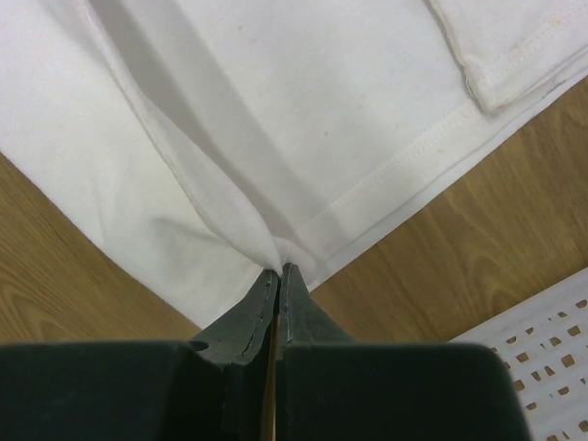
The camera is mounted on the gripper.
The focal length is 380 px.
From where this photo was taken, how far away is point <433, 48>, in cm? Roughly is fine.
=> around 16 cm
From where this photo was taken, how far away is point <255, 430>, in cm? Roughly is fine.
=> around 7 cm
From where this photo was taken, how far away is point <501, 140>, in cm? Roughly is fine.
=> around 17 cm
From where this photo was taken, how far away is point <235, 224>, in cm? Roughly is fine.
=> around 15 cm
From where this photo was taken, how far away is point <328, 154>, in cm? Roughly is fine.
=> around 17 cm
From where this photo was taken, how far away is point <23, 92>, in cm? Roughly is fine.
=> around 17 cm
